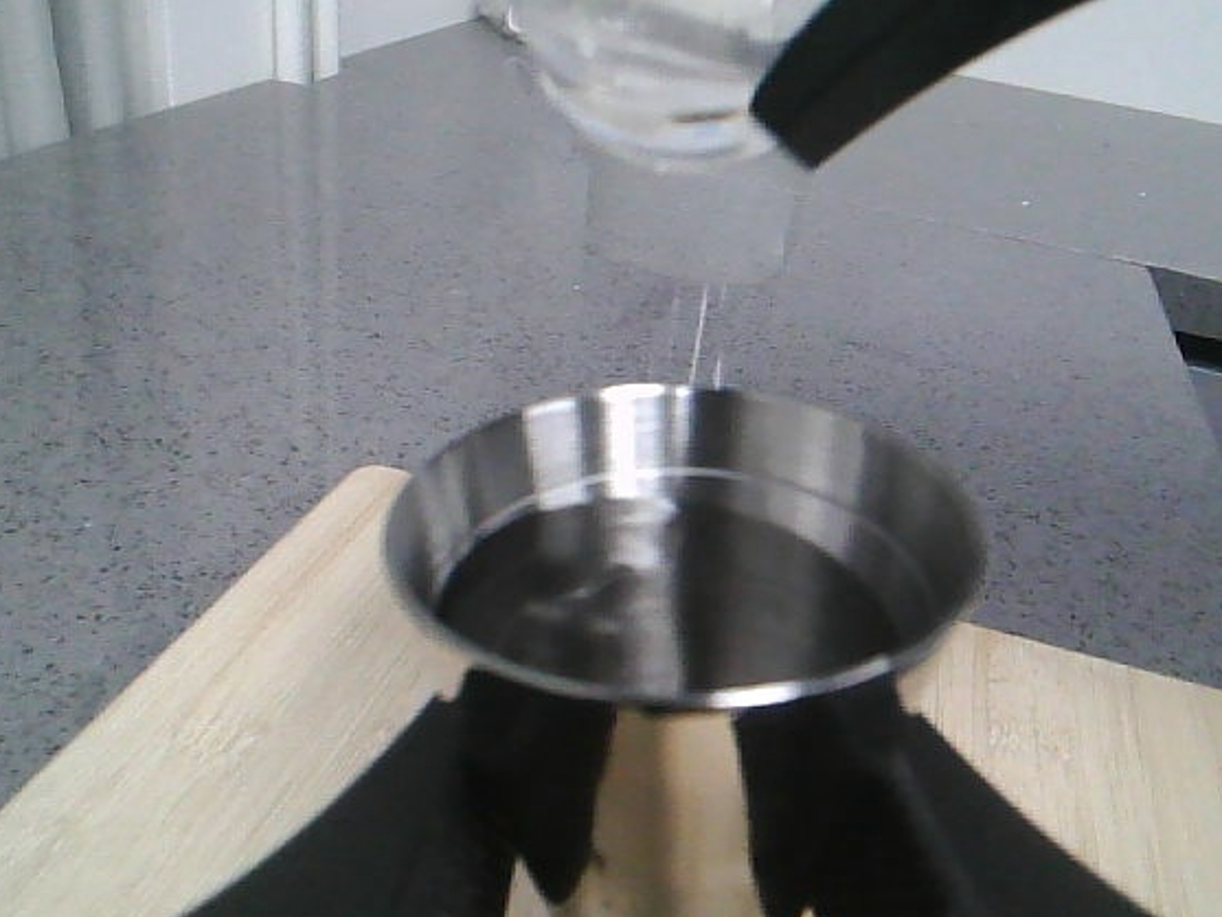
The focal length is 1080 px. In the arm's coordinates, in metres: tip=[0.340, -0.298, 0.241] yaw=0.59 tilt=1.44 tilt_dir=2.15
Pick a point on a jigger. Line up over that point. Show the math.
Jigger: pixel (683, 589)
Where the gripper would land: (668, 717)
Gap right in the image ≈ -0.001 m
Gap up in the image ≈ -0.002 m
Image right, in the arm's axes = (cos(yaw), sin(yaw)) = (cos(0.59), sin(0.59)) = (0.831, 0.556)
Image up, in the arm's axes = (-sin(yaw), cos(yaw)) = (-0.556, 0.831)
Move = gap right × image right + gap up × image up = -0.001 × (0.831, 0.556) + (-0.002) × (-0.556, 0.831) = (0.000, -0.002) m
Target = tip + move = (0.340, -0.298) + (0.000, -0.002) = (0.340, -0.300) m
Distance to move = √(0.000² + (-0.002)²) = 0.002 m
Already lined up (within 0.02 m)? 0.002 < 0.02, so yes
